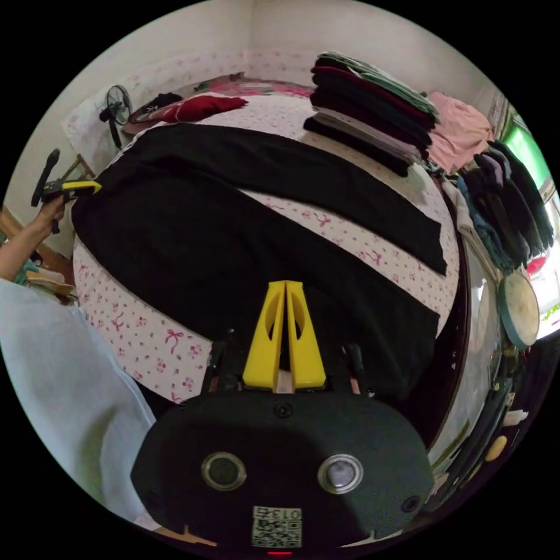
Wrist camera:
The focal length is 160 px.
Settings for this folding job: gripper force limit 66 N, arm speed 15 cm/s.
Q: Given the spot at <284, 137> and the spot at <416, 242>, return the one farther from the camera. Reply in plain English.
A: The spot at <284, 137> lies farther out.
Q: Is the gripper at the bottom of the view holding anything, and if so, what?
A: It doesn't appear to be holding anything
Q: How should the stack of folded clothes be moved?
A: Support it from underneath and keep it level so the folded pieces don't slide off.
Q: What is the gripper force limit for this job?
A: 66 N
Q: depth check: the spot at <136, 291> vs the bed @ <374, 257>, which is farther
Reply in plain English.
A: The farther one is the bed @ <374, 257>.
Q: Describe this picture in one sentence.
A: A wrist-camera view shows black pants laid out on a bed with a floral sheet, with stacks of folded clothes beyond and a hand on the left holding another yellow-tipped gripper.
